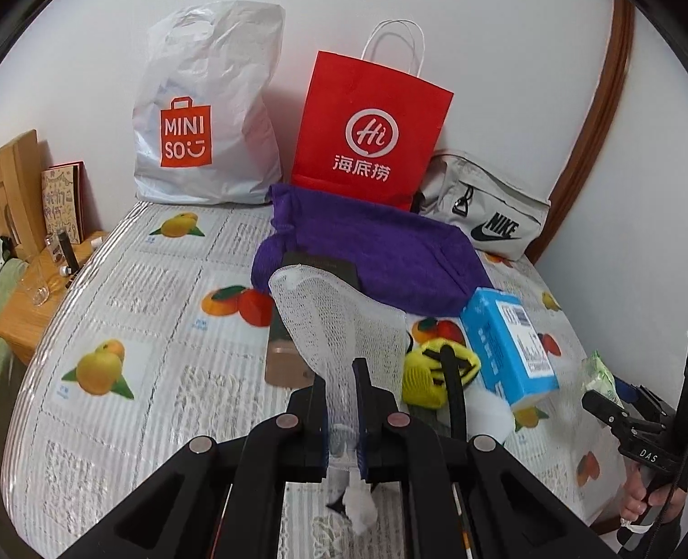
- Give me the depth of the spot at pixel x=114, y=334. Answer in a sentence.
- It's roughly 8.2 in from the lens.
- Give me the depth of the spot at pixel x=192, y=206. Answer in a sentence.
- It's roughly 15.7 in from the lens.
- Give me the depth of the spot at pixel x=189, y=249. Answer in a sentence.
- It's roughly 12.9 in from the lens.
